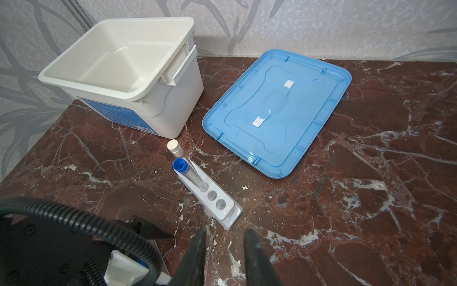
1. compared to the blue cap at pixel (180,164), is the blue bin label farther from or closer to the camera?
farther
2. Is the tool center point of the end effector to the left of the blue cap at pixel (180,164)?
no
3. To get to the blue bin label, what vertical direction in the photo does the blue cap at pixel (180,164) need to move in?
up
4. The white cap at pixel (173,146) stays put while the blue bin label is moved to it. Is that move closer to the camera or farther from the camera?
closer
5. Should the gripper move right or left so that it ends up farther from the blue bin label?
right
